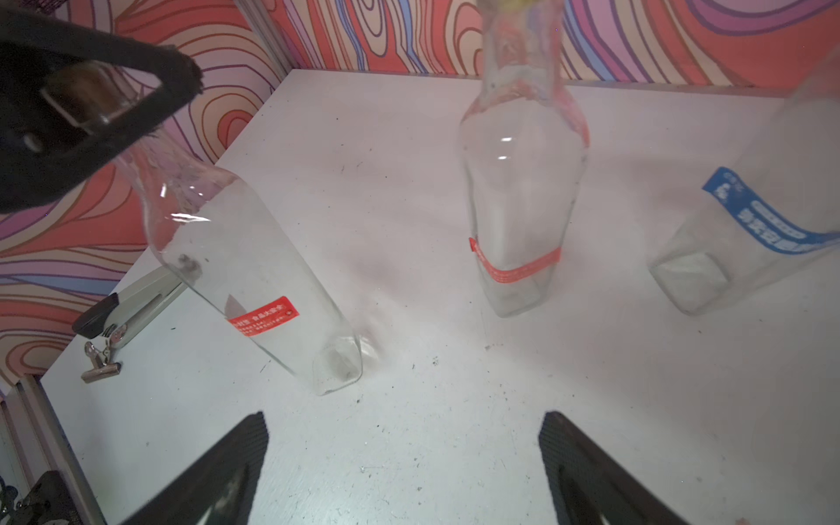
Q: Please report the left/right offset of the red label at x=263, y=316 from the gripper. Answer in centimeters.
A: 10.0 to the left
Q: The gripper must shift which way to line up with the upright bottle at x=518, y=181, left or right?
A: right
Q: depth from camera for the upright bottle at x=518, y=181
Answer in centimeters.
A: 14.9
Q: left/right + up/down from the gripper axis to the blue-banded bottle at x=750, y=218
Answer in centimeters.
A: 19.3 to the right, then 3.4 up
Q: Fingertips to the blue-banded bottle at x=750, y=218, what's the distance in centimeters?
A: 21.9
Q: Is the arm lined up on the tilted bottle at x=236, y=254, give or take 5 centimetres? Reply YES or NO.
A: NO
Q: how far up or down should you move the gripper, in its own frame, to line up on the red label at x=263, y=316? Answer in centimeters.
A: 3.5 down
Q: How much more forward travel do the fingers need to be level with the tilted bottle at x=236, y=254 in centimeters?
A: 9.7
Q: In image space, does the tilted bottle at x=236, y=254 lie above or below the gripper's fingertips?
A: above
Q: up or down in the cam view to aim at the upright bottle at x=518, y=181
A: up
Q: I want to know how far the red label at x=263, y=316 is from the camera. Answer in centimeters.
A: 20.4
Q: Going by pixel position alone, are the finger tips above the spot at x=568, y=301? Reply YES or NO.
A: NO
